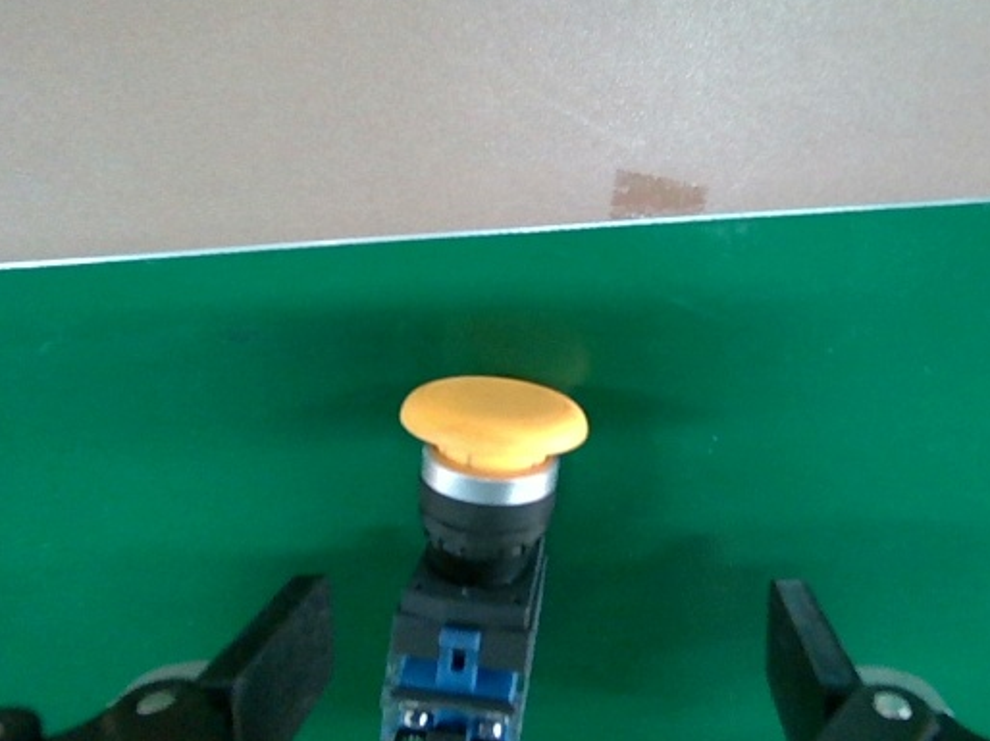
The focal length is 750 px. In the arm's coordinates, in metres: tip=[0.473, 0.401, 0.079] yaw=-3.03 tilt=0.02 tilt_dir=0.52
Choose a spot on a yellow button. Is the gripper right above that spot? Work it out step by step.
Yellow button: pixel (492, 520)
Spot straight below the gripper: (562, 564)
Error right in the picture ≈ -0.012 m
Error up in the picture ≈ 0.022 m
Picture right, in the arm's axes = (cos(yaw), sin(yaw)) = (cos(-3.03), sin(-3.03)) = (-0.994, -0.111)
Picture up, in the arm's axes = (-sin(yaw), cos(yaw)) = (0.111, -0.994)
Move = error right × picture right + error up × picture up = -0.012 × (-0.994, -0.111) + 0.022 × (0.111, -0.994) = (0.014, -0.021) m
Goal = tip + move = (0.473, 0.401) + (0.014, -0.021) = (0.487, 0.380) m
Distance to move = √(0.014² + (-0.021)²) = 0.025 m
Lined up (within 0.02 m)? 0.025 ≥ 0.02, so no
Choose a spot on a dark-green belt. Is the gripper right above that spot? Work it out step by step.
Dark-green belt: pixel (852, 364)
Spot straight below the gripper: (562, 564)
Error right in the picture ≈ 0.069 m
Error up in the picture ≈ 0.049 m
Picture right, in the arm's axes = (cos(yaw), sin(yaw)) = (cos(-3.03), sin(-3.03)) = (-0.994, -0.111)
Picture up, in the arm's axes = (-sin(yaw), cos(yaw)) = (0.111, -0.994)
Move = error right × picture right + error up × picture up = 0.069 × (-0.994, -0.111) + 0.049 × (0.111, -0.994) = (-0.063, -0.056) m
Goal = tip + move = (0.473, 0.401) + (-0.063, -0.056) = (0.410, 0.345) m
Distance to move = √((-0.063)² + (-0.056)²) = 0.084 m
Lined up (within 0.02 m)? 0.084 ≥ 0.02, so no
